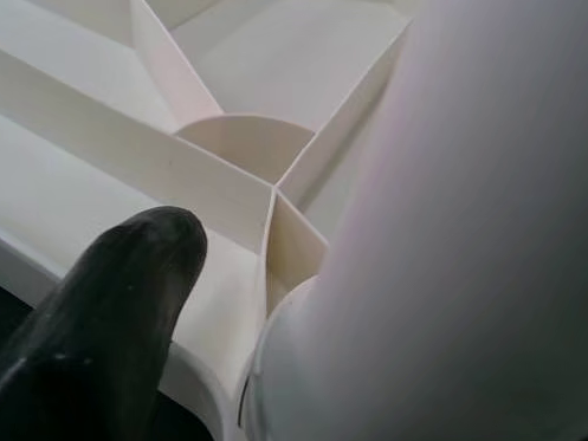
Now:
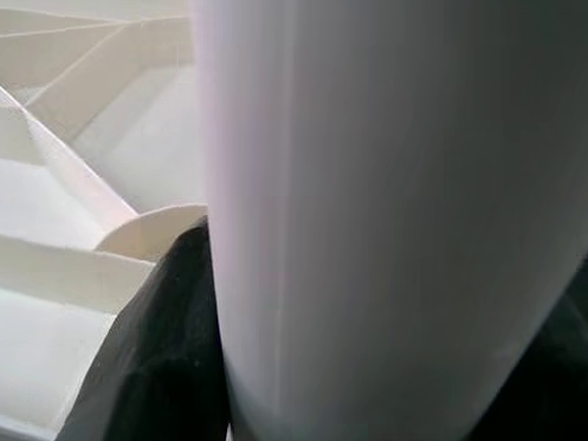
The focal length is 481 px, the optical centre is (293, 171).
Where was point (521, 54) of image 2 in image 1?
out of view
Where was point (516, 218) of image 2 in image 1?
out of view
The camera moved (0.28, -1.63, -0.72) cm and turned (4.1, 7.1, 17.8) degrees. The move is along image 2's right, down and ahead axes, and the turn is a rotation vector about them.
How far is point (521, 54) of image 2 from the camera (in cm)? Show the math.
Same point in image 1: out of view, so can't triangulate
Depth ≈ 4.2 cm
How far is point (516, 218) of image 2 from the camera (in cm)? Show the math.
Same point in image 1: out of view, so can't triangulate
Depth ≈ 5.2 cm
